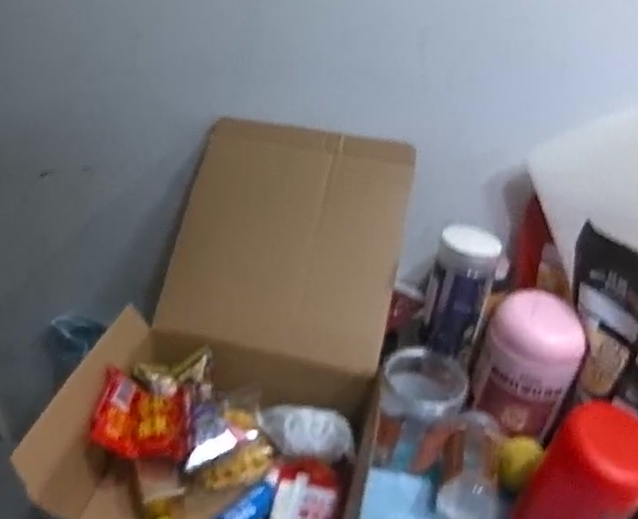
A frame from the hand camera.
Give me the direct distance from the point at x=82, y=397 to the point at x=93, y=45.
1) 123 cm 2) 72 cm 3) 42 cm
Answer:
3)
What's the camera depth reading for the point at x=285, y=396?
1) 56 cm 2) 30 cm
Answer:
1)
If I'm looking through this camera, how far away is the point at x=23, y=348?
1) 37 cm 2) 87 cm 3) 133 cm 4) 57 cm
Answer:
2)
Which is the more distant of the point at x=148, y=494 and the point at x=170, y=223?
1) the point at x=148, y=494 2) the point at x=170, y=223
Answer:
2)
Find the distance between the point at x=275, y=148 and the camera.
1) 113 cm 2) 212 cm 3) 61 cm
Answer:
3)
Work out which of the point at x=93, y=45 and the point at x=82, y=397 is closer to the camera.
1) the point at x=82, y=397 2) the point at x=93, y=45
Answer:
1)
